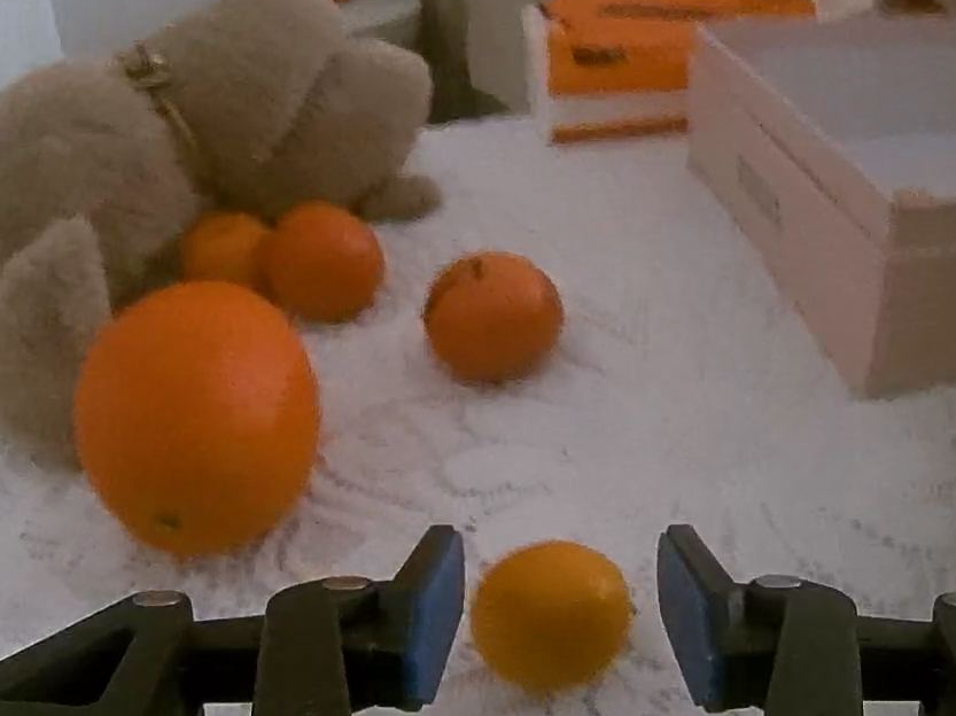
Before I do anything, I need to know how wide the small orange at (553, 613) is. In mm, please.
Looks like 33 mm.
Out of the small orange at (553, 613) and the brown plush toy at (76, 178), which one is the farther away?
The brown plush toy is deeper.
